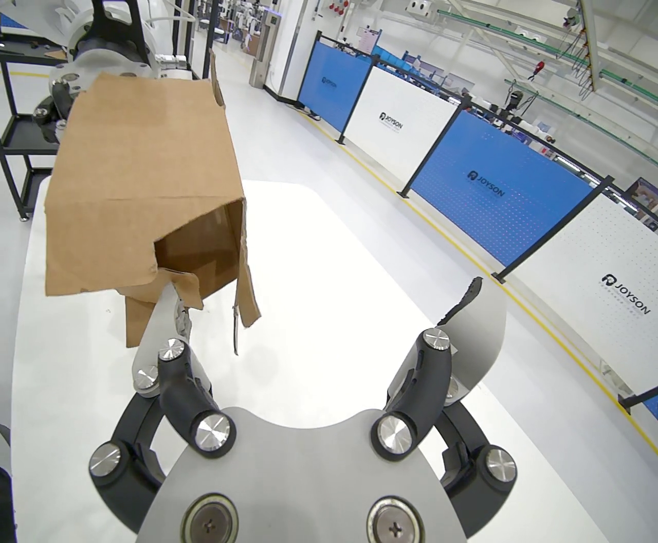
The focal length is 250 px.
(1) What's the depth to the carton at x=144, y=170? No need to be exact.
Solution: 0.11 metres
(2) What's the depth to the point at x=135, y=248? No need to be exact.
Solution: 0.10 metres
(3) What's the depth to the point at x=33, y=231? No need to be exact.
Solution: 0.34 metres
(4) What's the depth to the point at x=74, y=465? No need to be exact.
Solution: 0.20 metres
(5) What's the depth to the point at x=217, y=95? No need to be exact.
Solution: 0.15 metres
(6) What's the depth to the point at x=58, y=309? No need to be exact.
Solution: 0.28 metres
